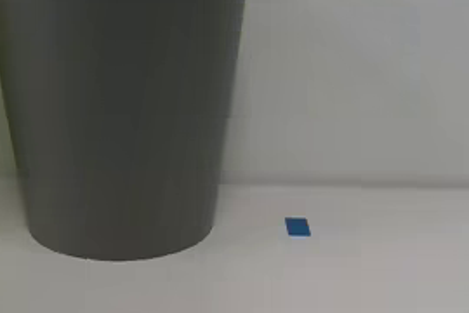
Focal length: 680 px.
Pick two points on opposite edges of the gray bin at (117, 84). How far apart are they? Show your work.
Physical size ≈ 16.4 cm
Opposite edges: (4, 95), (230, 95)
Apparent size = 230 - 4 = 226 px
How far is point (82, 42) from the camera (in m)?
0.433
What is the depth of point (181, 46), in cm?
44.6
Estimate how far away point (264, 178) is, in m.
0.673
